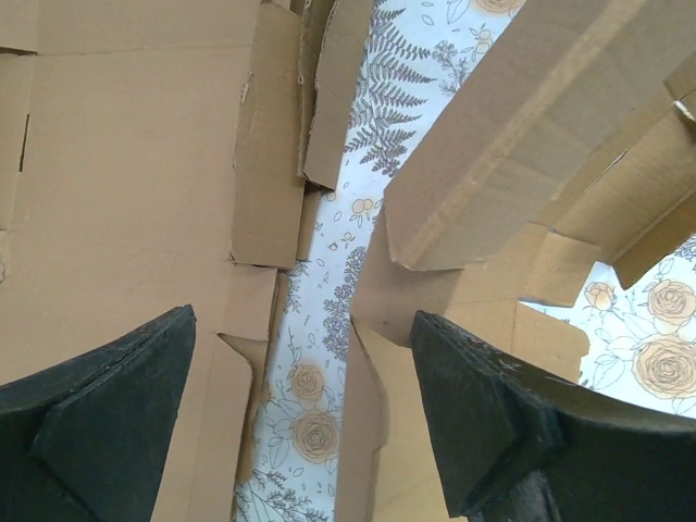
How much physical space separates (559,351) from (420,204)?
236mm

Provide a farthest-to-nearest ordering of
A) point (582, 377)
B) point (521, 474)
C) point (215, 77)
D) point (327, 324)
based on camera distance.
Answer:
point (215, 77)
point (327, 324)
point (582, 377)
point (521, 474)

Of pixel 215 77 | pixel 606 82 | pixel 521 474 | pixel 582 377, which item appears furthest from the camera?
pixel 215 77

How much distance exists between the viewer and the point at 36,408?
66 millimetres

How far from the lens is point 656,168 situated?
0.28 metres

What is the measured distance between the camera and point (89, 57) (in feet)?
1.40

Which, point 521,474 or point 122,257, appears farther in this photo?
point 122,257

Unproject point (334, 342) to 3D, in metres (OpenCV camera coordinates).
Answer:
(-0.011, 0.062, 0.358)

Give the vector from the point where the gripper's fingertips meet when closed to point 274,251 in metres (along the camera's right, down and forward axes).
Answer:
(-0.036, -0.027, 0.176)

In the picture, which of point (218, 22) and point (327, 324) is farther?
point (218, 22)

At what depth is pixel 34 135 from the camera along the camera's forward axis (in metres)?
0.44

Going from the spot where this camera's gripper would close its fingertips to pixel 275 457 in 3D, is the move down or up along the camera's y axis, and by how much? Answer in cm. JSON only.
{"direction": "down", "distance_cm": 13.2}

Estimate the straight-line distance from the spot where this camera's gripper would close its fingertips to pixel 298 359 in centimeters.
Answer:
22.3

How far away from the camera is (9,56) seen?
44.7 cm

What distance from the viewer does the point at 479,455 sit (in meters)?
0.10

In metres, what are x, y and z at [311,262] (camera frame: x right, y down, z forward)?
(-0.030, 0.001, 0.370)

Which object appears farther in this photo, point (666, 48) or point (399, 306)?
point (399, 306)

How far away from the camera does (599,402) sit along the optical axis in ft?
0.26

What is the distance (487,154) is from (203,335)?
31.3 cm

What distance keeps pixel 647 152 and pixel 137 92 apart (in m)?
0.40

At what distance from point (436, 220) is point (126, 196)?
0.36 meters

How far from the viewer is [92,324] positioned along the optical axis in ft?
1.31

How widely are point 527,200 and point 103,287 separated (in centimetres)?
38.3

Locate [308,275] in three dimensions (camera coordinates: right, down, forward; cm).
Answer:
(-3.2, 1.2, 37.0)

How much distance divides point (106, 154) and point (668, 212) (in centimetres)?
43.6

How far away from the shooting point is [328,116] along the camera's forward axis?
334 millimetres

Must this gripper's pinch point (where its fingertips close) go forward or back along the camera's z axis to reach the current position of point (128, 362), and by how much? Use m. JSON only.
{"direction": "back", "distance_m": 0.052}
